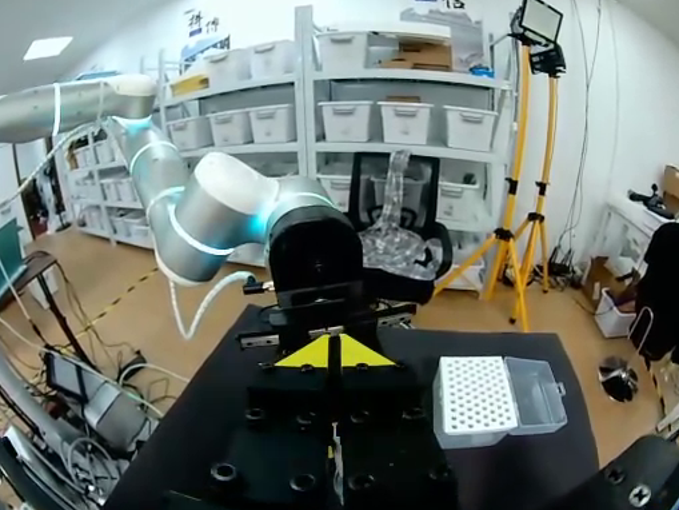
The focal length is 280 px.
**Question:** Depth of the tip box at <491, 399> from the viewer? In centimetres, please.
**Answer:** 30 cm

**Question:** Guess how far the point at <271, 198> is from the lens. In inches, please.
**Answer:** 13 in

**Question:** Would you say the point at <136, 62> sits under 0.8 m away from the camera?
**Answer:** no

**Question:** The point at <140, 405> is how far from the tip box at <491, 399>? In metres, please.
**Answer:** 1.32 m

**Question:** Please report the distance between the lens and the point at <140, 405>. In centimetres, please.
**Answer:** 89 cm

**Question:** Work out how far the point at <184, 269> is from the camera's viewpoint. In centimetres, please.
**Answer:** 31 cm

